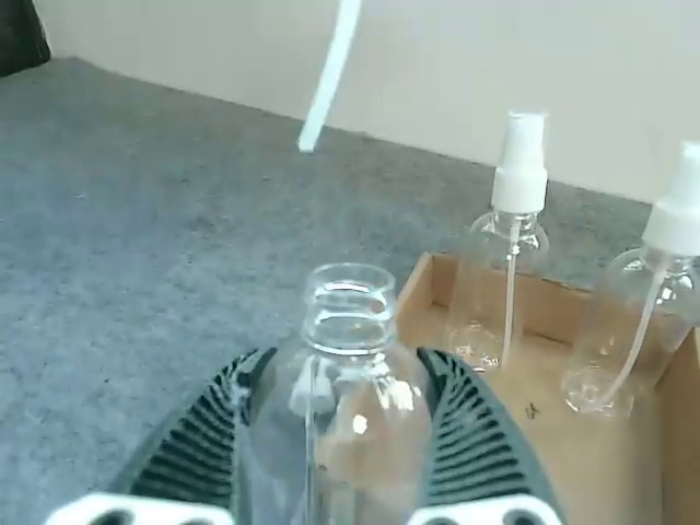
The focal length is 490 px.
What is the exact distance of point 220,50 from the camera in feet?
1.752

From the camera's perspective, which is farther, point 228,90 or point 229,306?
point 228,90

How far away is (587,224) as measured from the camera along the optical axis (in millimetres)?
394

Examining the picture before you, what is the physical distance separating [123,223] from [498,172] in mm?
299

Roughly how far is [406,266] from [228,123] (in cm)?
28.5

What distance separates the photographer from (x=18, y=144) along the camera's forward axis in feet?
1.572

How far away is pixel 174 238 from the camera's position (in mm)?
372

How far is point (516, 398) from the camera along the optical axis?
269mm

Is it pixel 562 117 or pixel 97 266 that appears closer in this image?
pixel 97 266

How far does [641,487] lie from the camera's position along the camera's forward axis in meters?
0.233

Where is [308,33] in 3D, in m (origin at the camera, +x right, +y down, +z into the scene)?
(-0.052, -0.221, 0.477)

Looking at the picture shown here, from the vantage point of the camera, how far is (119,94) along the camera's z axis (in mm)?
573

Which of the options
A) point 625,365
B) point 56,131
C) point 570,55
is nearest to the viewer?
point 625,365

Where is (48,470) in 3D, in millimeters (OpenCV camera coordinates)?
(-151, 100, 236)

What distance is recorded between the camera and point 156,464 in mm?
79

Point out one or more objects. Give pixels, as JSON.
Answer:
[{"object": "uncapped bottle", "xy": [347, 312]}]

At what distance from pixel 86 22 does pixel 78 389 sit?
0.520 meters

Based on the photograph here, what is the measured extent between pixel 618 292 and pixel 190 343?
233 millimetres
